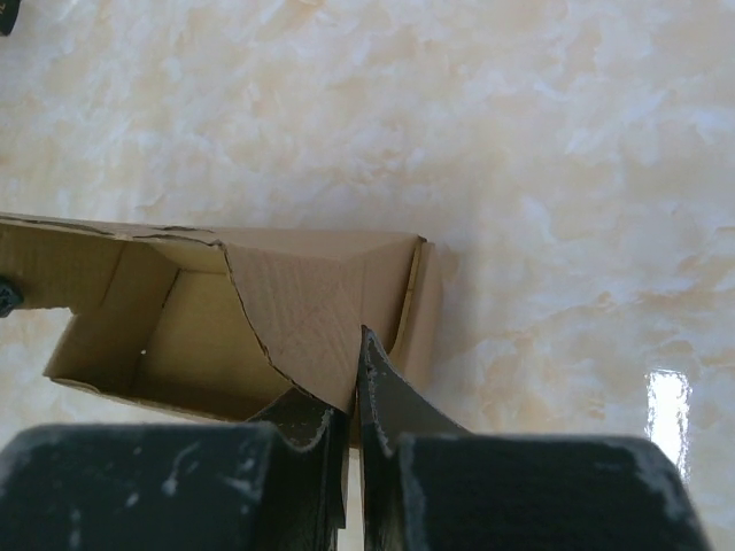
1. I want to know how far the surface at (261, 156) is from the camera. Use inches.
12in
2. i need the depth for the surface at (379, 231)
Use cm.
26cm
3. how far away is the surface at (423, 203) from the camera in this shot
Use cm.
25cm
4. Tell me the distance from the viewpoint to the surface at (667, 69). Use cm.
22cm
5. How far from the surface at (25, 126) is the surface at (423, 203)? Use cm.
36cm
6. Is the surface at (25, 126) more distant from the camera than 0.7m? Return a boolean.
false
